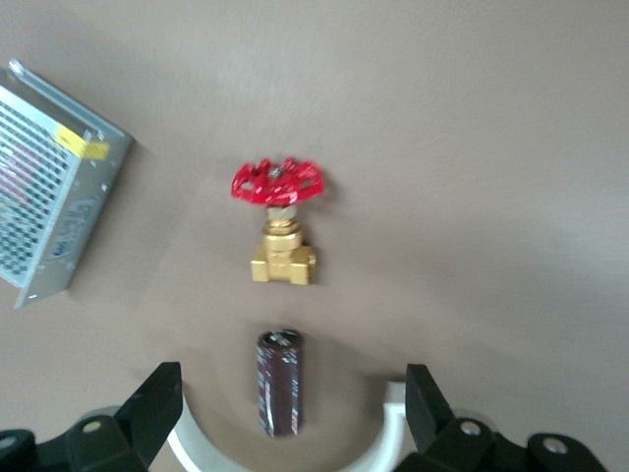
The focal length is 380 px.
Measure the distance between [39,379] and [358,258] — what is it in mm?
274

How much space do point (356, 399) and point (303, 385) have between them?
0.122ft

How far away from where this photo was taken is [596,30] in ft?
0.644

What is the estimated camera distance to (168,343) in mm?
275

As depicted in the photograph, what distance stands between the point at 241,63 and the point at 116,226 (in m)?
0.141

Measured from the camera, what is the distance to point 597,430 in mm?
233

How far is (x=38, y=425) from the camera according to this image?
1.020 feet

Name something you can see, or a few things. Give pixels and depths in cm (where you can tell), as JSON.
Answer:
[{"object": "brass valve", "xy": [282, 220], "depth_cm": 21.7}, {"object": "metal mesh box", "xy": [48, 196]}]

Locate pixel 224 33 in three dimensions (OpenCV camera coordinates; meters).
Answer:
(-0.056, -0.125, 0.229)

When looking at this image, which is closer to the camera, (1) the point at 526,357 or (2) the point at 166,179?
(1) the point at 526,357

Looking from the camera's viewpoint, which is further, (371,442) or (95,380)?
(95,380)

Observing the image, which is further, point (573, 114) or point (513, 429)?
point (513, 429)

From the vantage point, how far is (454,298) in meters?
0.233

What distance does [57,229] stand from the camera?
0.237 metres

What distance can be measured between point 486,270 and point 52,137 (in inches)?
10.46

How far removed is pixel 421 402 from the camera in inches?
4.95

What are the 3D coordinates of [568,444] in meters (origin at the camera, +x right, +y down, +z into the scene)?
(0.063, 0.051, 0.094)

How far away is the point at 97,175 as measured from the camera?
0.790 feet
